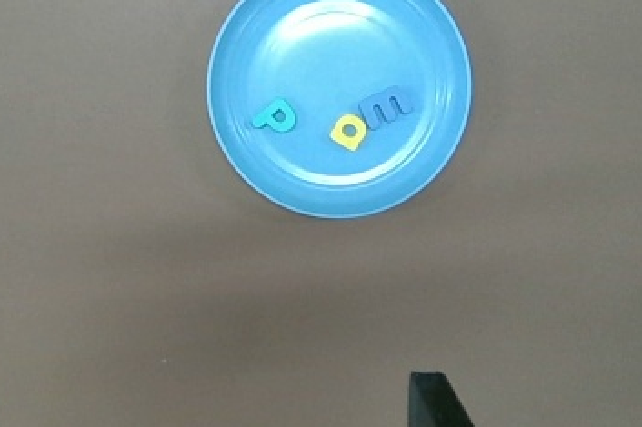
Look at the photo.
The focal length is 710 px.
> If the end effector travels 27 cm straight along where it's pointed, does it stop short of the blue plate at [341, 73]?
Yes
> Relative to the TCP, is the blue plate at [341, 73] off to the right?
Yes
